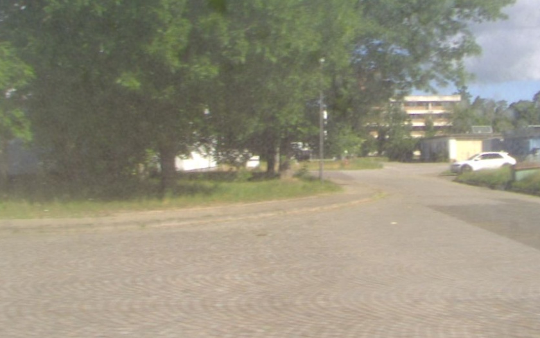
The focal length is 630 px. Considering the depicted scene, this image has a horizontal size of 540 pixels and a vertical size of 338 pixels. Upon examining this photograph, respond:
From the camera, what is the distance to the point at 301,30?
608 inches

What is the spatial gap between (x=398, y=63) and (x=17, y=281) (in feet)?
74.1

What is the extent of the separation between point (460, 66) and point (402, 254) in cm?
2084

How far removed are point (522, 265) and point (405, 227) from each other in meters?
4.79

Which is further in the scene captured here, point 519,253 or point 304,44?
point 304,44

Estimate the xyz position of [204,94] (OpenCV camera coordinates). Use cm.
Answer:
(-165, -181, 1608)

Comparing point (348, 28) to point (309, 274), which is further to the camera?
point (348, 28)

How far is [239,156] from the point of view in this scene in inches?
1242

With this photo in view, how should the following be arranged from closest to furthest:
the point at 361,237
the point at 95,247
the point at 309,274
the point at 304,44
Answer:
the point at 309,274
the point at 95,247
the point at 361,237
the point at 304,44

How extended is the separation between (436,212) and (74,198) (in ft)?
32.8

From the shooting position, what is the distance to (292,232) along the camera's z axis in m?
13.1

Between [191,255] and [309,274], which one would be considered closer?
[309,274]

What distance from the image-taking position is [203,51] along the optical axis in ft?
49.5

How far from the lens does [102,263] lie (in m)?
9.23

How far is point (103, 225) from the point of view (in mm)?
14141

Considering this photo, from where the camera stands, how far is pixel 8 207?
51.1 feet

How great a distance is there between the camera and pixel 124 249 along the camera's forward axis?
1091 cm

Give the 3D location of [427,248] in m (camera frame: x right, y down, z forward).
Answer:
(2.63, 1.26, 10.44)

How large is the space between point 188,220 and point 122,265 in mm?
6120

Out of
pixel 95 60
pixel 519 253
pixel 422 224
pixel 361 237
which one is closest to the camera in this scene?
pixel 519 253

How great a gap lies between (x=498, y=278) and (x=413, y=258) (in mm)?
1864

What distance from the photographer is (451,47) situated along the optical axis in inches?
1140

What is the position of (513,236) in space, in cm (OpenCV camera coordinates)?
(461, 122, 1180)
